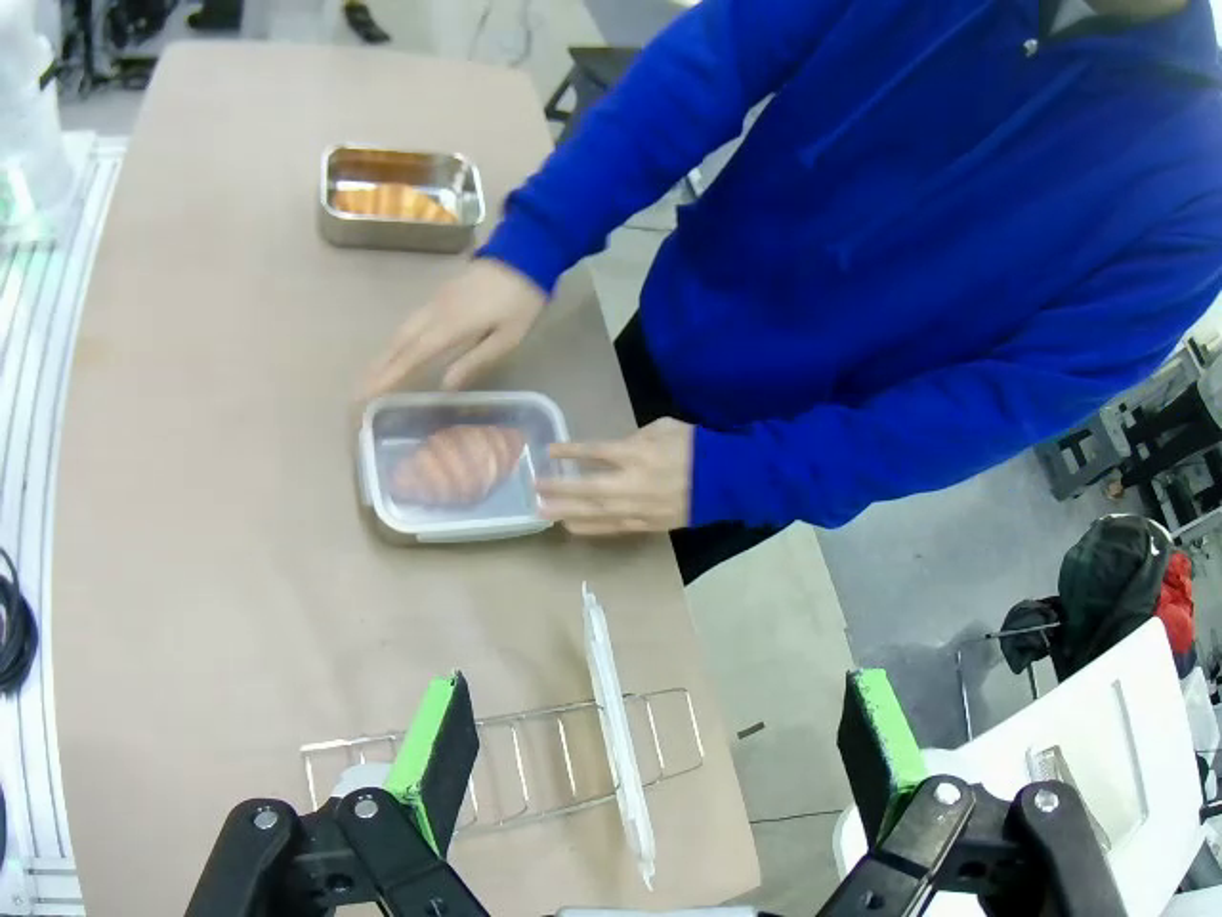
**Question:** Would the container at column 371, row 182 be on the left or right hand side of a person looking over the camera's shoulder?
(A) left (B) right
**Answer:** A

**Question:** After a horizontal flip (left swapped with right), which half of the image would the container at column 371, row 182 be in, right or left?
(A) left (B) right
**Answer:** B

